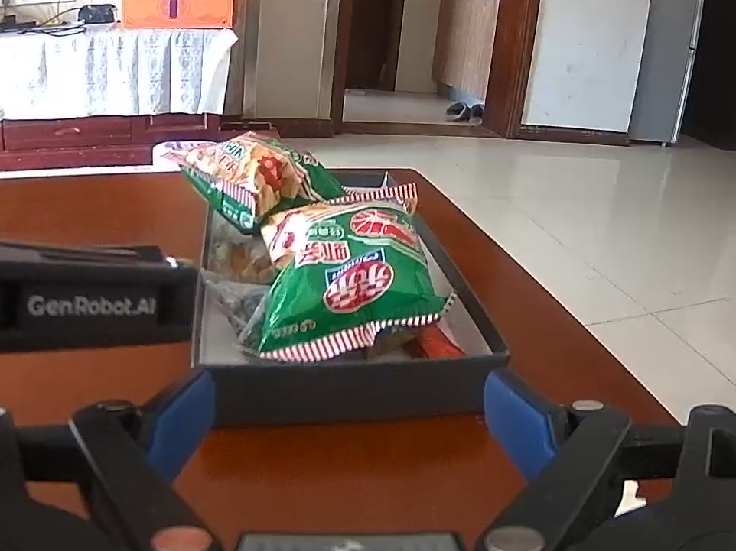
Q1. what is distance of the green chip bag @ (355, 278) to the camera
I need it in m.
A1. 0.302

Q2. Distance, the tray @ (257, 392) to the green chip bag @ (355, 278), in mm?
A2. 80

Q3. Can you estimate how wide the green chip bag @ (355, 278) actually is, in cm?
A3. 9.3

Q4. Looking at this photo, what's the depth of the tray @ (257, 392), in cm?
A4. 28.6

